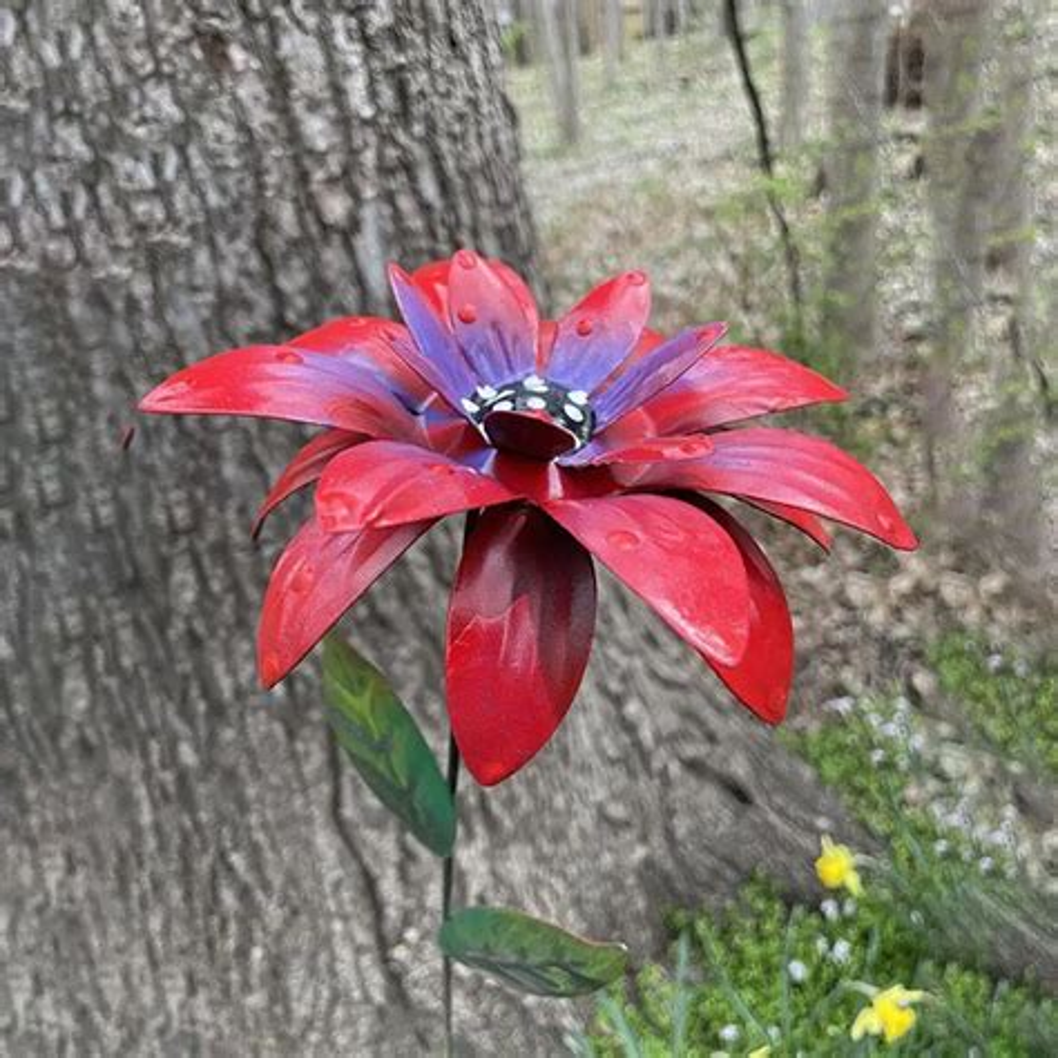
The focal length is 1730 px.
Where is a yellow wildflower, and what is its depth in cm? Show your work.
Position in the image: (889, 1014)
Edge pixels: (853, 1036), (922, 992)
Span in pixels = sqrt((922 - 853)^2 + (1036 - 992)^2) = 82 px
Real span ≈ 7.5 cm
Distance from the camera = focal length * real span / span in pixels = 1730 * 7.5 / 82 = 158.2 cm
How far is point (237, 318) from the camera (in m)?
1.689
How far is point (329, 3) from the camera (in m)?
1.621
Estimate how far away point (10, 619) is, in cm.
174.7
